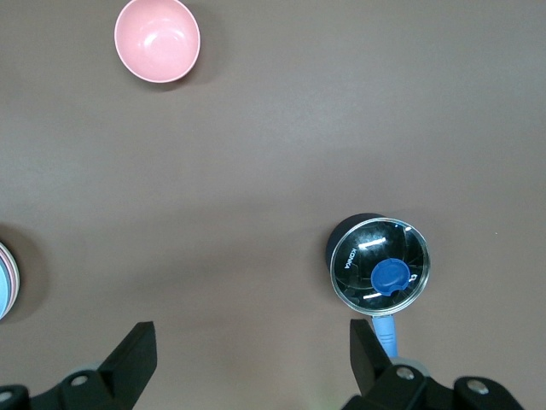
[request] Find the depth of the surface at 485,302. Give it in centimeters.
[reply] 65.8 centimetres
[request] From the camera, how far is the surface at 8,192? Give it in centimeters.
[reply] 60.3 centimetres
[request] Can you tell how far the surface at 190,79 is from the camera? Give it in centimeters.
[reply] 58.0 centimetres
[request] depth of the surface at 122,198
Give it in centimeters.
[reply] 61.1 centimetres
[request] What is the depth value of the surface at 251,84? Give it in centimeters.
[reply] 58.4 centimetres
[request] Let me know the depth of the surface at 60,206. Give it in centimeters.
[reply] 61.0 centimetres
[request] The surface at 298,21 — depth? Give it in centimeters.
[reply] 56.8 centimetres
